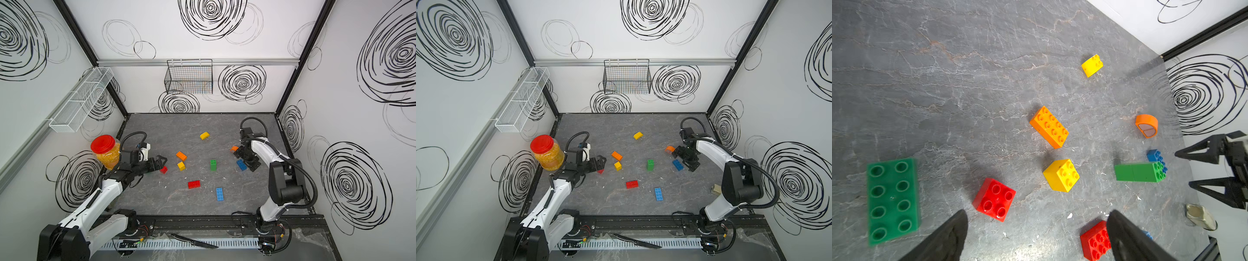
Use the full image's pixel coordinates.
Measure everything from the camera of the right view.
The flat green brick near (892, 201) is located 132 millimeters from the end effector's fingertips.
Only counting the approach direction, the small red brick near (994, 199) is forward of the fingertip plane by 44 millimeters.
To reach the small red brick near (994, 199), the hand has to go left.
